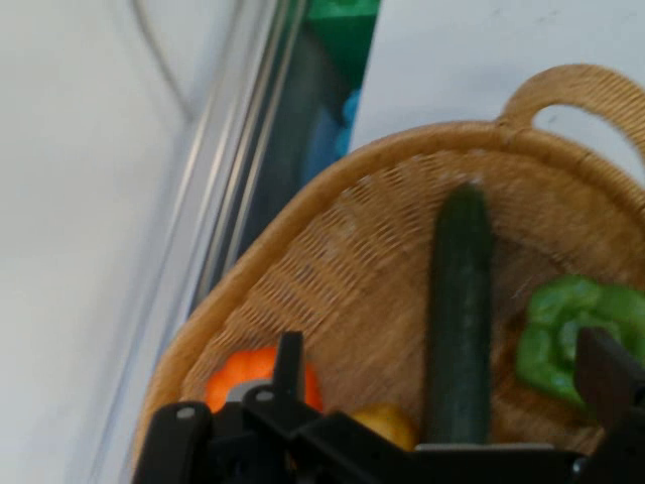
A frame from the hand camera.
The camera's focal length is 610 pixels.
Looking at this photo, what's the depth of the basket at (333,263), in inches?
17.3 inches
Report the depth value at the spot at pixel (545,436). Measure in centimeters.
35.6 centimeters
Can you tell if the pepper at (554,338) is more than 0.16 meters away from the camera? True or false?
True
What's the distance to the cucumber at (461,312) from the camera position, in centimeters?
36.1 centimeters
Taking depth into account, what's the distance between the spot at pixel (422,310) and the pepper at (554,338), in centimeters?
11.3 centimeters
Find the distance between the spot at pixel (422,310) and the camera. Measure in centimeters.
41.3 centimeters
